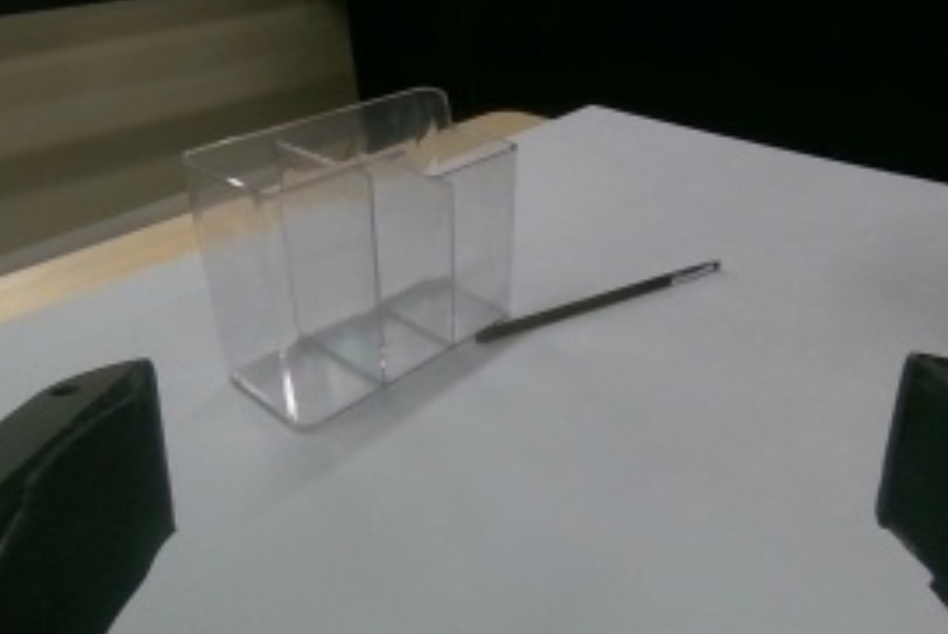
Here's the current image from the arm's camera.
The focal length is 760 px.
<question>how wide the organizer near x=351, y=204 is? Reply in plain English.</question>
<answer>That'd be about 13 cm.</answer>
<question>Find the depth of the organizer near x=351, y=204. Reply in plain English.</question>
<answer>The camera is 27 cm from the organizer near x=351, y=204.</answer>
